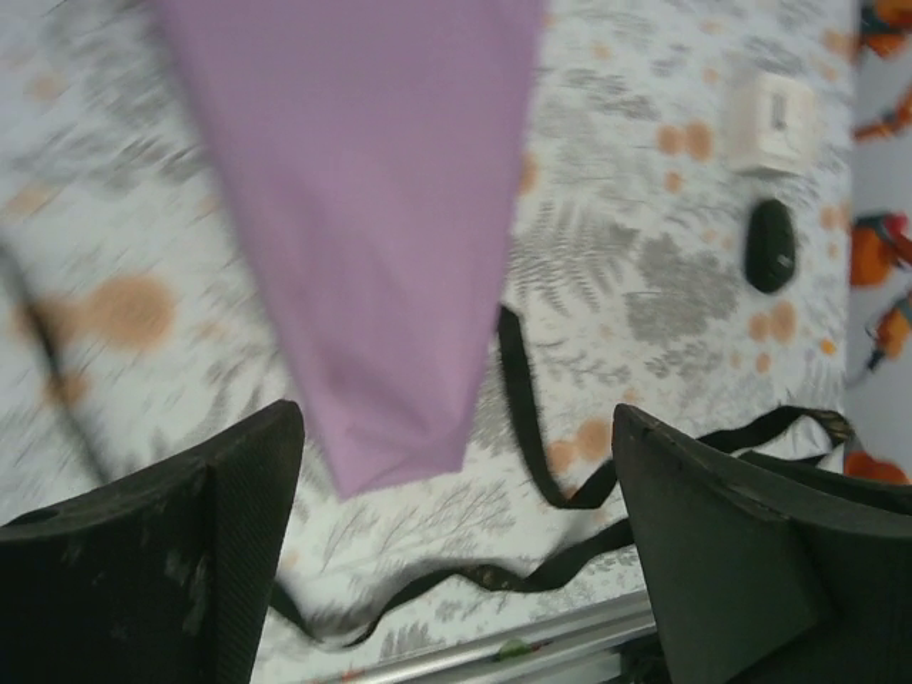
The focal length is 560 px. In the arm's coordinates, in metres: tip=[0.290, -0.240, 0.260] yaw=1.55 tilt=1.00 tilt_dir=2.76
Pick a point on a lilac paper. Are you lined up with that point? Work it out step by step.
Lilac paper: pixel (362, 121)
Going straight down, the gripper lands at: (279, 385)
Gap right in the image ≈ 0.045 m
Gap up in the image ≈ 0.175 m
Image right, in the arm's axes = (cos(yaw), sin(yaw)) = (cos(1.55), sin(1.55)) = (0.021, 1.000)
Image up, in the arm's axes = (-sin(yaw), cos(yaw)) = (-1.000, 0.021)
Move = gap right × image right + gap up × image up = 0.045 × (0.021, 1.000) + 0.175 × (-1.000, 0.021) = (-0.174, 0.049) m
New position = tip + move = (0.290, -0.240) + (-0.174, 0.049) = (0.116, -0.191) m
Length of the move = √((-0.174)² + 0.049²) = 0.181 m
Lined up (within 0.02 m)? 0.181 ≥ 0.02, so no
